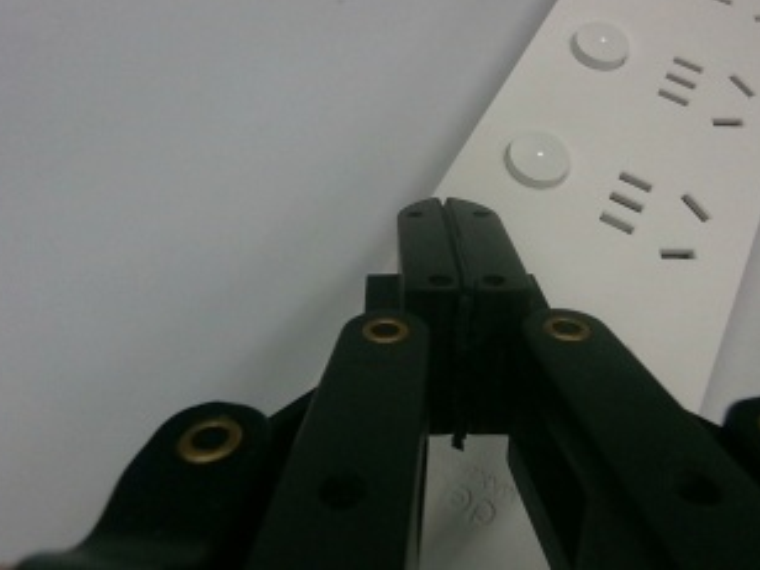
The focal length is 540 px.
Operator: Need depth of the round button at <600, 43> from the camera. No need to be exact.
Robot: 14 centimetres
